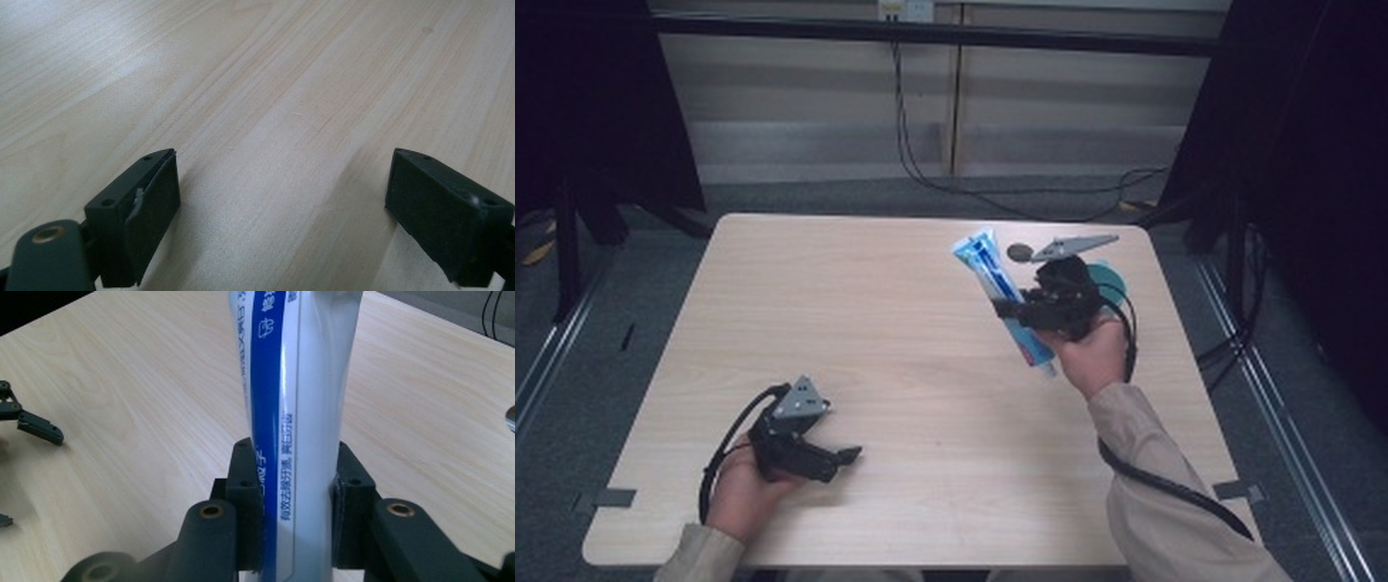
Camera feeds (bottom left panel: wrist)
Input: Check whether the distance from the camera to the blue-and-white tube at <293, 381> exceeds 10cm.
(A) No (B) Yes
Output: A
Input: Checking: how far is pixel <293, 392> from my camera right now?
(A) 4cm (B) 8cm (C) 2cm (D) 1cm
Output: B
Input: which is deeper pixel <138, 486> or pixel <411, 334>
(A) pixel <411, 334> (B) pixel <138, 486>
Output: A
Input: What's the spatial distance between the blue-and-white tube at <293, 381> and pixel <234, 520>?
(A) 4cm (B) 6cm
Output: A
Input: At what distance from the camera does pixel <487, 375> appear?
(A) 30cm (B) 8cm (C) 15cm
Output: A
Input: Which one's further back, pixel <234, 520> or pixel <207, 496>?
(A) pixel <207, 496> (B) pixel <234, 520>
Output: A
Input: Can you tell how far pixel <279, 548> is from the camera?
(A) 15cm (B) 8cm (C) 2cm (D) 4cm
Output: B
